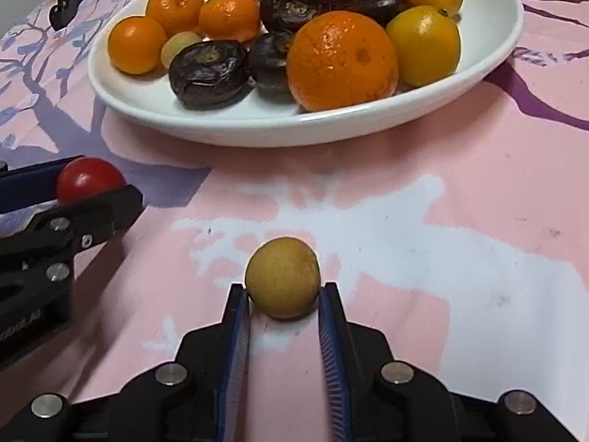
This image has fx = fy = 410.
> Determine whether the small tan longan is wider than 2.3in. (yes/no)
no
